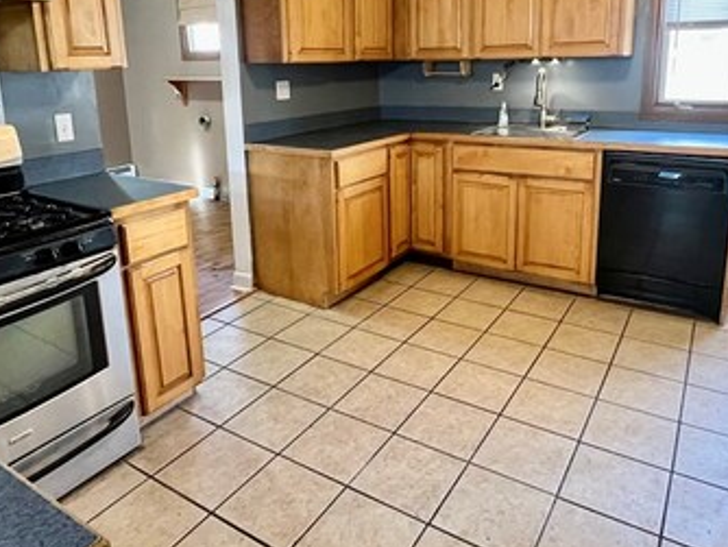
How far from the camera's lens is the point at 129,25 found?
516cm

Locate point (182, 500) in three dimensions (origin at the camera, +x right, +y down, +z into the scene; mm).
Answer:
(-583, 709, 2083)

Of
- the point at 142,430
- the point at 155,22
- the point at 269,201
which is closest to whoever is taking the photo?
the point at 142,430

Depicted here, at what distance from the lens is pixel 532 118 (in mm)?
3739

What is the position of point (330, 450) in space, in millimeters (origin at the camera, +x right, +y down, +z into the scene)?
(-113, 614, 2267)

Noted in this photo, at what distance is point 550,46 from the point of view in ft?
10.6

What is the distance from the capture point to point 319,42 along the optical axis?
127 inches

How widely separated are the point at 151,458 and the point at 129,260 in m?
0.73

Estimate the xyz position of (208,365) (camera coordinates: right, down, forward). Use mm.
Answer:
(-715, 394, 2864)

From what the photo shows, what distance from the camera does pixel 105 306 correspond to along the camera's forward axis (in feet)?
6.59

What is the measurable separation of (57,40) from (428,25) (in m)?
2.34

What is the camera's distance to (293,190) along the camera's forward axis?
324 cm

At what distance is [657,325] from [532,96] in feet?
5.38

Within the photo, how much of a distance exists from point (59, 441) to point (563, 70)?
3.28m

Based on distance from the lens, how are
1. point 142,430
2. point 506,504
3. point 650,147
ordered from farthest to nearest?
point 650,147 → point 142,430 → point 506,504

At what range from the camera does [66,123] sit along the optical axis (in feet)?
7.85

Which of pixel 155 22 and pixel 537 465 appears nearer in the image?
pixel 537 465

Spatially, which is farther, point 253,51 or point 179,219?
point 253,51

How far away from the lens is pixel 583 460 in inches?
84.8

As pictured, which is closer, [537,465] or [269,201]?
[537,465]

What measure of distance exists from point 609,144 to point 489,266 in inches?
41.3

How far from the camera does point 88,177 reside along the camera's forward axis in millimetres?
2463

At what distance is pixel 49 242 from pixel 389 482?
1.32 metres
